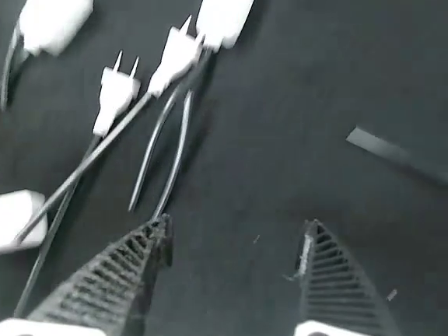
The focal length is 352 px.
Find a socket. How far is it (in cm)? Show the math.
Location: (224, 9)
Edges: (201, 7), (245, 22)
Apparent span = √((245 - 201)² + (22 - 7)²) = 46 px
Actual span ≈ 3.0 cm
Depth = focal length × actual span / apparent span = 352 × 3.0 / 46 = 23.0 cm
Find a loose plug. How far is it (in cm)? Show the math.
Location: (115, 91)
Edges: (100, 92), (136, 98)
Apparent span = √((136 - 100)² + (98 - 92)²) = 36 px
Actual span ≈ 2.3 cm
Depth = focal length × actual span / apparent span = 352 × 2.3 / 36 = 22.5 cm
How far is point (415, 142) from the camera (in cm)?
20.3
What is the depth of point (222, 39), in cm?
22.6
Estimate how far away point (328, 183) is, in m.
0.204
